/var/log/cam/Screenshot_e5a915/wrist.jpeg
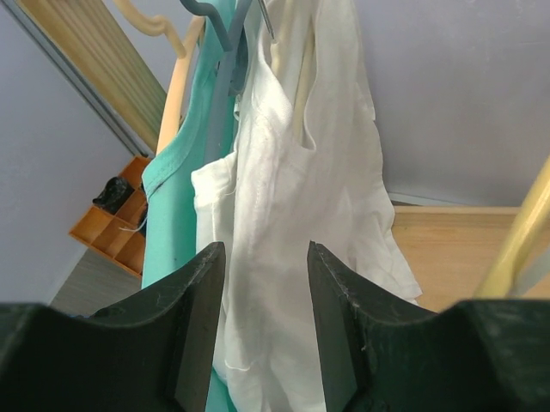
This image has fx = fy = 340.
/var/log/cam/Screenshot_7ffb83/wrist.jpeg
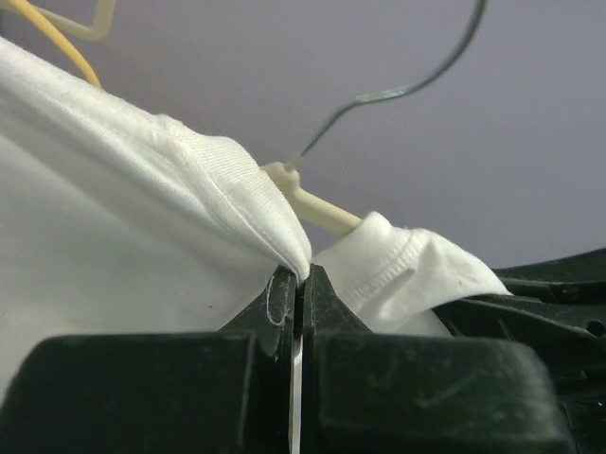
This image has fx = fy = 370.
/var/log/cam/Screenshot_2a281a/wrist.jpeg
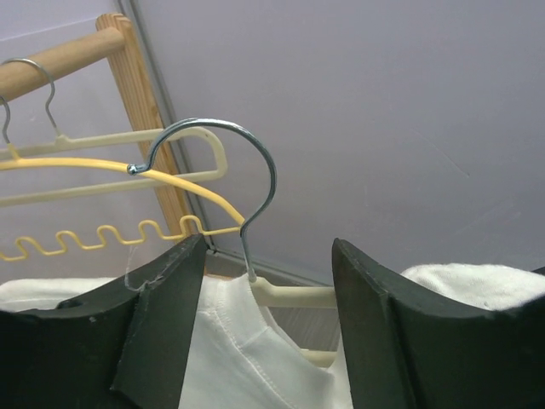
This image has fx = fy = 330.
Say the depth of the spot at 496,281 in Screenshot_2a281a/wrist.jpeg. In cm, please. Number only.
13.9

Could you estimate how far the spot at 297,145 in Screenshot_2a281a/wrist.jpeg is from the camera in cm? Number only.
62.9

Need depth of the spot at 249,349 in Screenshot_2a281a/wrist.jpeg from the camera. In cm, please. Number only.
14.8

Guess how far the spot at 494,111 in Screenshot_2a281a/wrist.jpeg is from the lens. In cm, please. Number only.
44.5

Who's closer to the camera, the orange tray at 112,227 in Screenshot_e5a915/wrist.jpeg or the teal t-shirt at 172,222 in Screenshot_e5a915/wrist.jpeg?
teal t-shirt

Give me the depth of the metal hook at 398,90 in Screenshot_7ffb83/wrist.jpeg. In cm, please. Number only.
49.7

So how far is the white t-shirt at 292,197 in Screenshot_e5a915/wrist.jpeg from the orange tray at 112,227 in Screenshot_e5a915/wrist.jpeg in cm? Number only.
68.7

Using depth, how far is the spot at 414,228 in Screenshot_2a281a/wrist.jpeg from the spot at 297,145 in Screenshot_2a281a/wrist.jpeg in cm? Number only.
26.6

